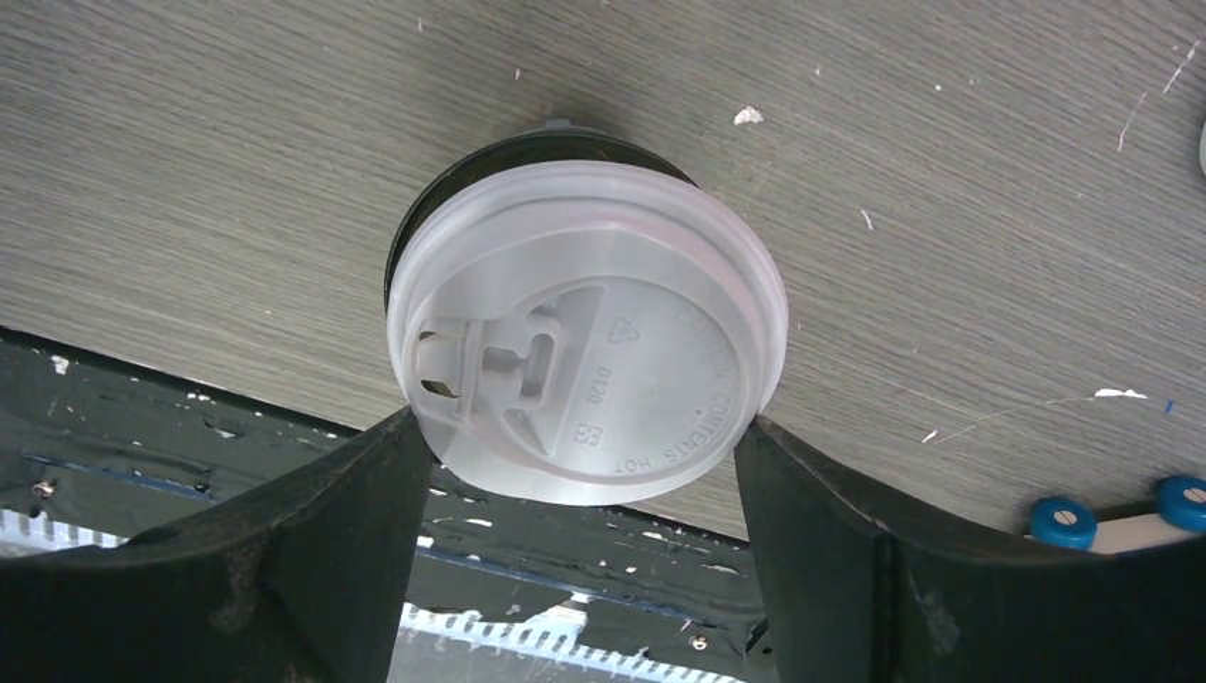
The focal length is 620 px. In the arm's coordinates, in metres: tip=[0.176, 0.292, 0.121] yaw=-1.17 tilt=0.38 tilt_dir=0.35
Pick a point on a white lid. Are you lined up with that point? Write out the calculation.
White lid: pixel (588, 316)
Going straight down, the gripper lands at: (583, 423)
Error right in the picture ≈ 0.001 m
Error up in the picture ≈ 0.034 m
Picture right, in the arm's axes = (cos(yaw), sin(yaw)) = (cos(-1.17), sin(-1.17)) = (0.390, -0.921)
Picture up, in the arm's axes = (-sin(yaw), cos(yaw)) = (0.921, 0.390)
Move = error right * picture right + error up * picture up = 0.001 * (0.390, -0.921) + 0.034 * (0.921, 0.390) = (0.032, 0.012) m
Goal = tip + move = (0.176, 0.292) + (0.032, 0.012) = (0.208, 0.304) m
Length of the move = sqrt(0.032^2 + 0.012^2) = 0.034 m
Lined up (within 0.02 m)? 0.034 >= 0.02, so no
